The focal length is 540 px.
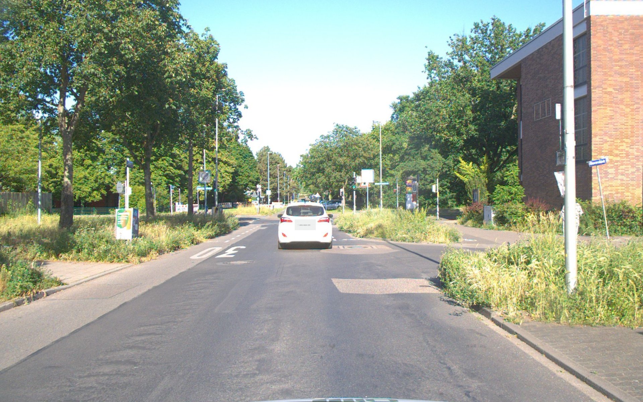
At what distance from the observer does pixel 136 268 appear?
43.3ft

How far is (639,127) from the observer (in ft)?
82.8

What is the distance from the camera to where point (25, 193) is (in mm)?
31950

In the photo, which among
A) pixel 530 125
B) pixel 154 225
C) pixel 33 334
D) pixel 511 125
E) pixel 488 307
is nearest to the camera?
pixel 33 334

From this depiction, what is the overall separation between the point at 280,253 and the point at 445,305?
861 cm

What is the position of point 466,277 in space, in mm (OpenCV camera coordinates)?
(2112, 1145, 8165)

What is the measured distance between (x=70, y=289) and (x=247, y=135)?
26899 millimetres

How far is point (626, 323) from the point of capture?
631cm

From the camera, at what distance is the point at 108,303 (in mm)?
8442

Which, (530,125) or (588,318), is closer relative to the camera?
(588,318)

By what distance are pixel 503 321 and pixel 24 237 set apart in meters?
13.4

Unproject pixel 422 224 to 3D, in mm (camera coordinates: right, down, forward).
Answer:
(3712, 1009, 21002)

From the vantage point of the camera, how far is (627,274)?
22.5 feet

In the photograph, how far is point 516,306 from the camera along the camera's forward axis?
7.06 m

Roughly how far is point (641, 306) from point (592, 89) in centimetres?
2139

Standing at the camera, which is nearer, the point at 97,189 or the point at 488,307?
the point at 488,307

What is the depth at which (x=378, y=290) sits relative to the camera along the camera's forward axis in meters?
9.15

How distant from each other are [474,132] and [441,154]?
36497 millimetres

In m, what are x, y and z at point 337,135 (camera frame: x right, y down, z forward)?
(1.43, -8.25, 75.71)

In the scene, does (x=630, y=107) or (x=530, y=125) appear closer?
(x=630, y=107)

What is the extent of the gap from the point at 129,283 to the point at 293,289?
358 cm

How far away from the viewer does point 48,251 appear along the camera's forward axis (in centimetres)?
1417

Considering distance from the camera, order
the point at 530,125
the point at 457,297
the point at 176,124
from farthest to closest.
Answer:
the point at 530,125
the point at 176,124
the point at 457,297
